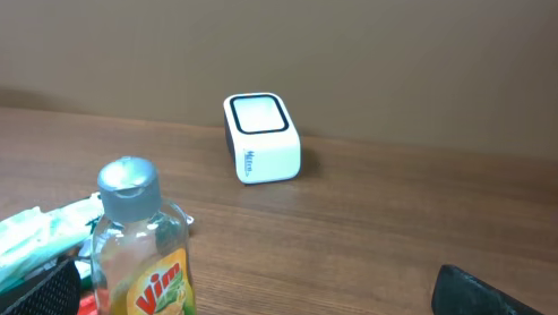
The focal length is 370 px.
[request] Tell me the distance from the camera to point (465, 1). (Unit: meters) Digits only.
[reply] 0.505
[request] Would point (240, 269) be farther from the viewpoint than point (343, 59)?
[reply] No
[request] Relative to point (174, 300), how far back does point (350, 74) sit, in meters? Digits only.
[reply] 0.358
[request] What distance is point (203, 152) from the camera at, in meters? Digits only.
[reply] 0.578
[request] What's the range from the camera to point (50, 132), in meters? Digits only.
[reply] 0.629
